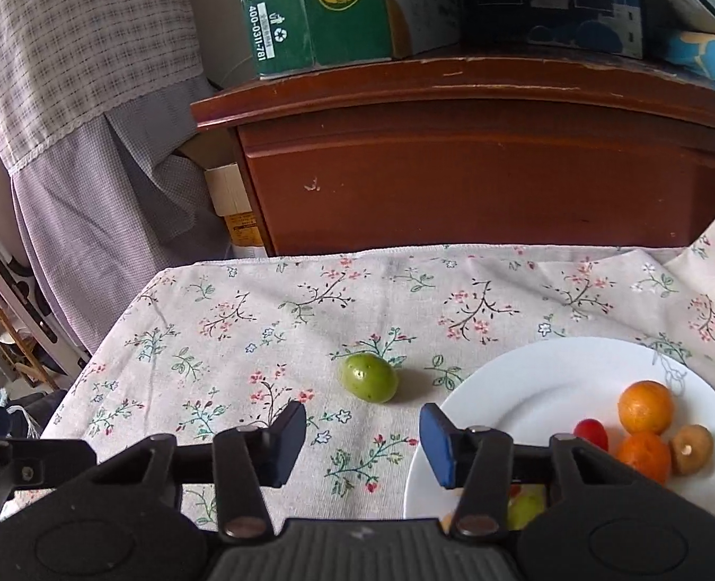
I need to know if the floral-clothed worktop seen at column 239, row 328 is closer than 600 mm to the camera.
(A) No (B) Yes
(B)
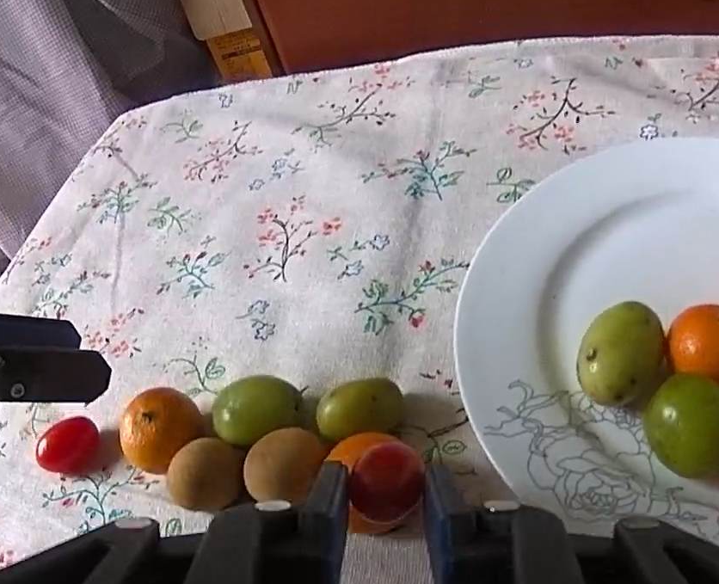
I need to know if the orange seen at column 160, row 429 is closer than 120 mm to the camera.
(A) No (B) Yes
(A)
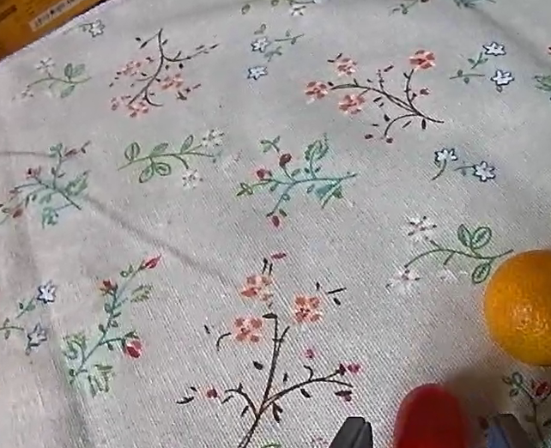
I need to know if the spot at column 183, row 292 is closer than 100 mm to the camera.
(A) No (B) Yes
(A)
